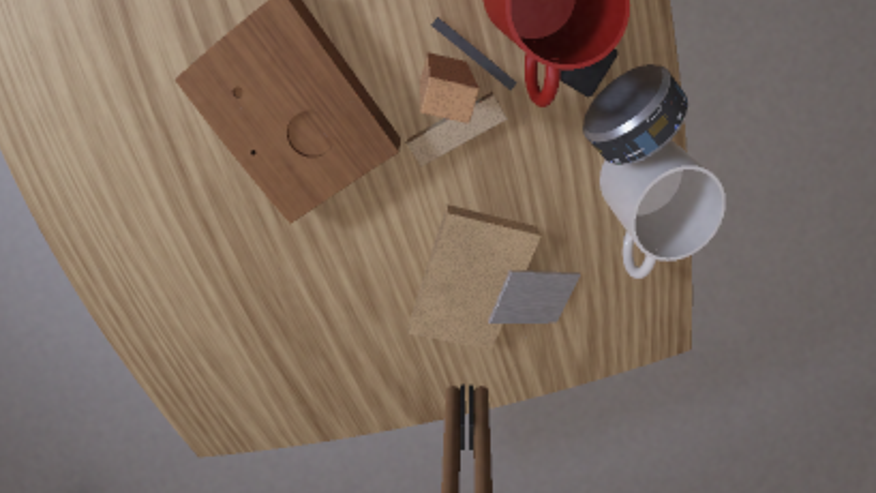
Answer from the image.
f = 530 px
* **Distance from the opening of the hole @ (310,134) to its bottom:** 0.5cm
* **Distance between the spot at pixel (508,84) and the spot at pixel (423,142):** 8.5cm
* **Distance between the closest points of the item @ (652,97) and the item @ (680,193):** 1.6cm
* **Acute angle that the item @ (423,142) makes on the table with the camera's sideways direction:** 30 deg
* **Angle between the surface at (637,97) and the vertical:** 1 deg
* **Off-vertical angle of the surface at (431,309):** 89 deg
